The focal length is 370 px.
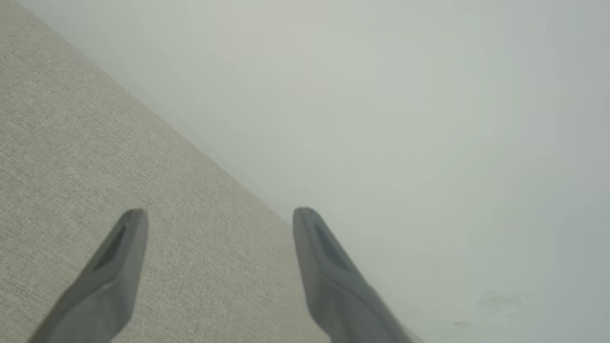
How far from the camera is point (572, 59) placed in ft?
2.035

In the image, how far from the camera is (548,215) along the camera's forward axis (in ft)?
2.465

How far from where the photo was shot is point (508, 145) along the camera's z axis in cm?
67.6

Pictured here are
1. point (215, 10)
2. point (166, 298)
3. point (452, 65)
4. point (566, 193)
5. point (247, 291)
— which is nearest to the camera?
point (166, 298)

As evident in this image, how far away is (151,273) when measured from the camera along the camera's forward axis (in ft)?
0.806

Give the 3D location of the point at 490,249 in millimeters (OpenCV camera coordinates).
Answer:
(356, 154, 778)

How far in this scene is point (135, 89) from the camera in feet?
1.840

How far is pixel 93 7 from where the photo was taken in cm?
50.1

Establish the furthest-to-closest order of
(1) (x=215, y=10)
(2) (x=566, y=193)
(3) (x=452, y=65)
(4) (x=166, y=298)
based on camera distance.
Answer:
(2) (x=566, y=193) → (3) (x=452, y=65) → (1) (x=215, y=10) → (4) (x=166, y=298)

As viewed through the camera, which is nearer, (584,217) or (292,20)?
(292,20)

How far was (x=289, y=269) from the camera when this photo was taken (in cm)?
41.5

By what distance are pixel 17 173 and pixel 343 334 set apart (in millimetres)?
239

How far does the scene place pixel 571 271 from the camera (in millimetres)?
824

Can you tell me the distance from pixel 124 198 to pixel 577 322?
1.029 m

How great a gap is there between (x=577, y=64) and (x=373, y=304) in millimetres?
699

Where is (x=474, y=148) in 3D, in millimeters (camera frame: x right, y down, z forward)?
(276, -37, 672)

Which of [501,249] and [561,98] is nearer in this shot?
[561,98]

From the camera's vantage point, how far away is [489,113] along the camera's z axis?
64.6 cm

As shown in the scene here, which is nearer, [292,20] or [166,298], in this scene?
[166,298]

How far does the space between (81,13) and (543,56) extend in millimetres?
687

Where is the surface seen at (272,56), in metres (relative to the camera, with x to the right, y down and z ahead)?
(-0.050, -0.173, 0.566)

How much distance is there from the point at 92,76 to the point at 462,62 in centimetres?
51.9

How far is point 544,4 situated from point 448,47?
13.5 cm
